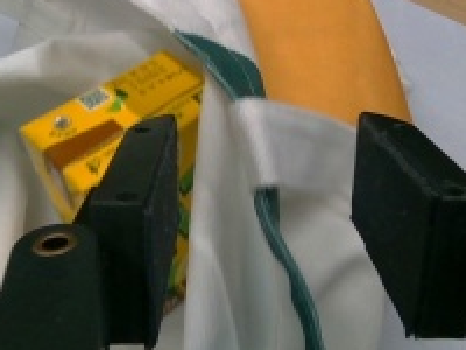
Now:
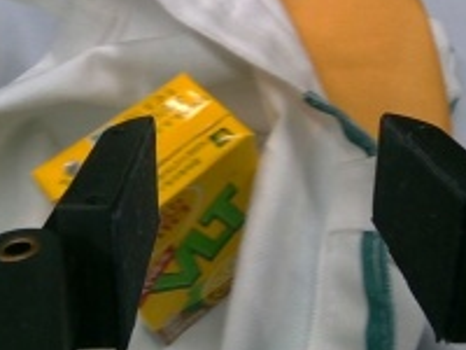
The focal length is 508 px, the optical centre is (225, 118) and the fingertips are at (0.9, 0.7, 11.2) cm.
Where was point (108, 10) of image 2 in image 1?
[66, 13]
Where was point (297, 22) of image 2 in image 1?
[244, 5]
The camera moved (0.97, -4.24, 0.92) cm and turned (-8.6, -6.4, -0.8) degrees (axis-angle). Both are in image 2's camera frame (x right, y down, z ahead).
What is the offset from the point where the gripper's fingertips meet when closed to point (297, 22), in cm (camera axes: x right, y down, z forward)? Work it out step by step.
Match in image 1: (244, 5)
Lens distortion: small
Corrected for the turn = (244, 5) rotated by (8.6, 6.4, 0.8) degrees = (306, -80)
Disparity in y = -80 - 22 = -102 px
Pixels from centre = -80 - 118 = -198 px
Depth = (focal length * move down - pixels from centre * move ahead) / disparity = (508 * (-4.24) - (-198) * 0.92) / (-102) = (-2153.92 - (-182.16)) / (-102) = -1971.76 / (-102) = 19.3 cm
Right of the camera = (x - centre x) * depth / focal length = (297 - 225) * 19.3 / 508 = 2.7 cm
Down from the camera = (y - centre y) * depth / focal length = (22 - 118) * 19.3 / 508 = -3.6 cm
Offset = (right, down, depth) - fingertips = (2.7, -3.6, 19.3) - (0.9, 0.7, 11.2) = (1.8, -4.3, 8.1) cm
Would the fingertips close on that exact spot? no
